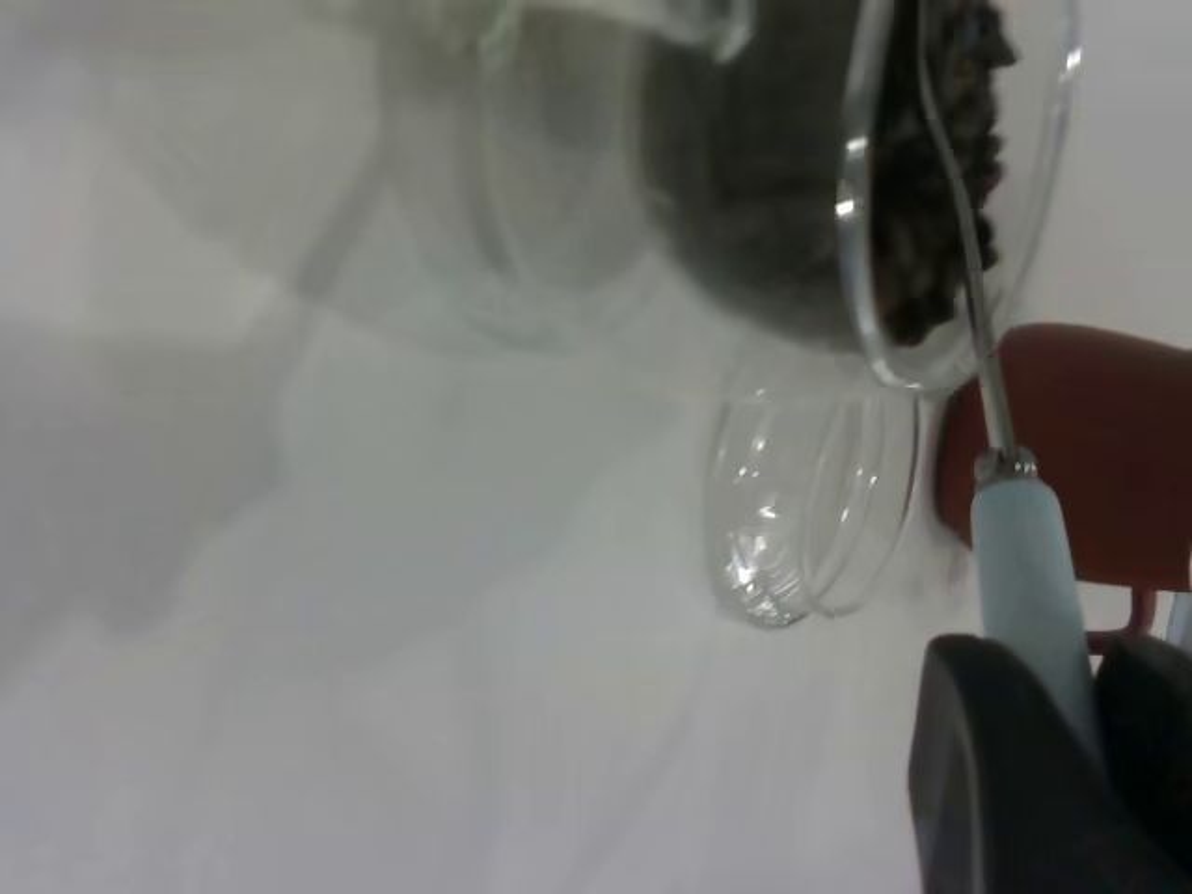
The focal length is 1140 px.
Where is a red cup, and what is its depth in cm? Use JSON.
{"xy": [1092, 429], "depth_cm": 38.0}
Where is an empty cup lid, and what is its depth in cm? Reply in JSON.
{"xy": [811, 505], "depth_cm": 34.9}
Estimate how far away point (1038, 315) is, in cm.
48.6
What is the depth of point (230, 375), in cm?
17.7
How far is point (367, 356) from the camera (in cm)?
19.8
